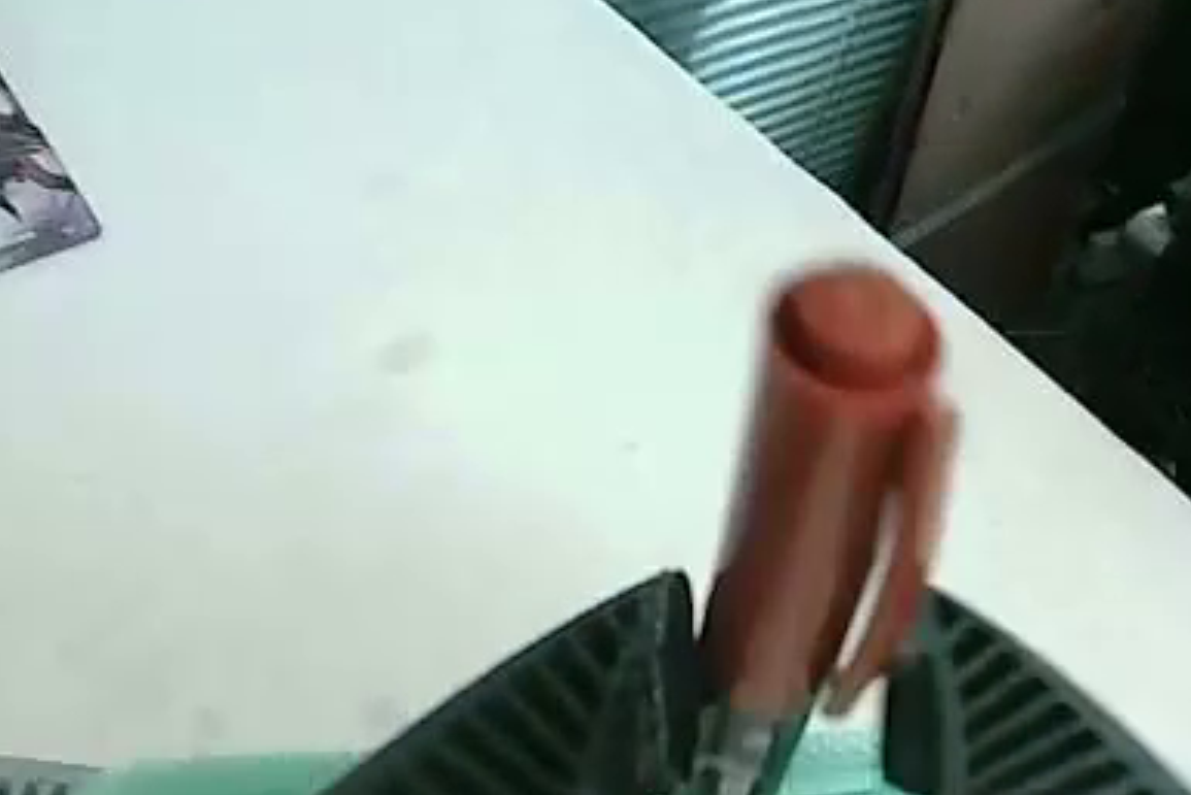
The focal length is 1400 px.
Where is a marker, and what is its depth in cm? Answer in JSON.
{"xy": [849, 446], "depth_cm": 10.8}
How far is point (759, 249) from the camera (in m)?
0.564
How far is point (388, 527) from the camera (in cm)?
43.1
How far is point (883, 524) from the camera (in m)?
0.114
